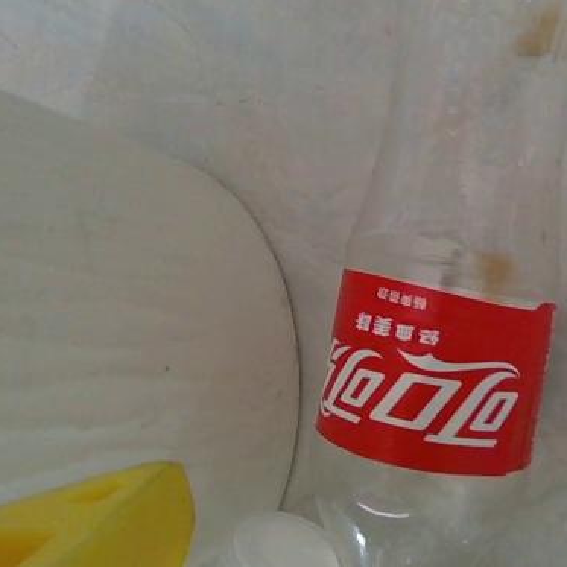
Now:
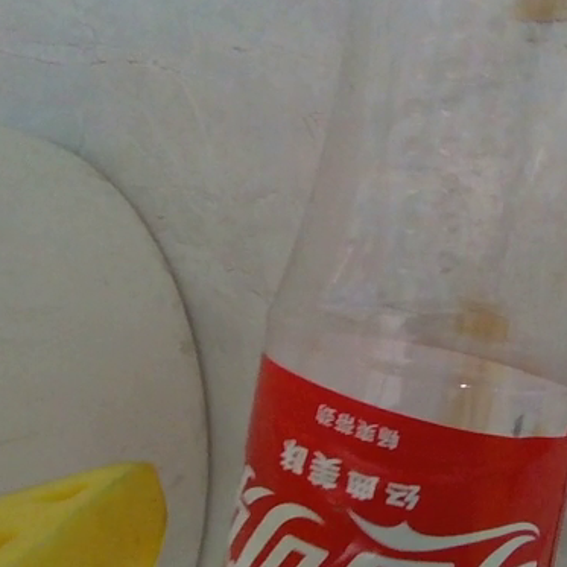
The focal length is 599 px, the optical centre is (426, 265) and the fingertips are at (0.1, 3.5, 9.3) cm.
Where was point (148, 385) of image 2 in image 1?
[259, 324]
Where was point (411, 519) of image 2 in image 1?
[434, 351]
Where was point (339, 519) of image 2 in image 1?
[391, 353]
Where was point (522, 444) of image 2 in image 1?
[504, 310]
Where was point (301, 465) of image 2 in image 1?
[368, 325]
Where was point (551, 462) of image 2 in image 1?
[526, 327]
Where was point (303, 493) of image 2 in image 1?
[369, 341]
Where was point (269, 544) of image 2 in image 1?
[349, 378]
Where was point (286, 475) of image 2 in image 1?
[359, 333]
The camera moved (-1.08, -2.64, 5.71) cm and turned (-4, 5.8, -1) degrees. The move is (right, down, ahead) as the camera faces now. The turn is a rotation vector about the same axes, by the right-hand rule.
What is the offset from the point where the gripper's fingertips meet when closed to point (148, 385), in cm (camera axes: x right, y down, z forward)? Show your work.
In image 1: (259, 324)
Lens distortion: small
With the camera's turn undone = (259, 324) rotated by (4, -5.8, 1) degrees = (192, 280)
Parallax in y = 280 - 385 = -105 px
Pixels from centre = 280 - 265 = 15 px
Depth = (focal length * move down - pixels from centre * move ahead) / parallax = (599 * (-2.64) - 15 * 5.71) / (-105) = (-1581.36 - 85.65) / (-105) = -1667.01 / (-105) = 15.9 cm
Right of the camera = (x - centre x) * depth / focal length = (148 - 426) * 15.9 / 599 = -7.4 cm
Down from the camera = (y - centre y) * depth / focal length = (385 - 265) * 15.9 / 599 = 3.2 cm
Offset = (right, down, depth) - fingertips = (-7.4, 3.2, 15.9) - (0.1, 3.5, 9.3) = (-7.5, -0.3, 6.6) cm
Is that point where the fingertips would close? no
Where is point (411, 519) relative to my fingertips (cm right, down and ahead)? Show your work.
In image 1: (434, 351)
Lens distortion: small
With the camera's turn undone = (434, 351) rotated by (4, -5.8, 1) degrees = (372, 308)
Parallax in y = 308 - 519 = -211 px
Pixels from centre = 308 - 265 = 43 px
Depth = (focal length * move down - pixels from centre * move ahead) / parallax = (599 * (-2.64) - 43 * 5.71) / (-211) = (-1581.36 - 245.53) / (-211) = -1826.89 / (-211) = 8.7 cm
Right of the camera = (x - centre x) * depth / focal length = (411 - 426) * 8.7 / 599 = -0.2 cm
Down from the camera = (y - centre y) * depth / focal length = (519 - 265) * 8.7 / 599 = 3.7 cm
Offset = (right, down, depth) - fingertips = (-0.2, 3.7, 8.7) - (0.1, 3.5, 9.3) = (-0.3, 0.2, -0.6) cm
Is that point where the fingertips would close? yes
